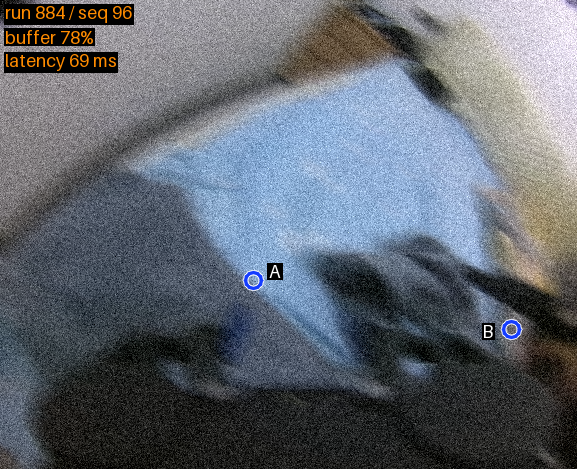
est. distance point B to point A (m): 0.73
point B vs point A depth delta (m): 0.24
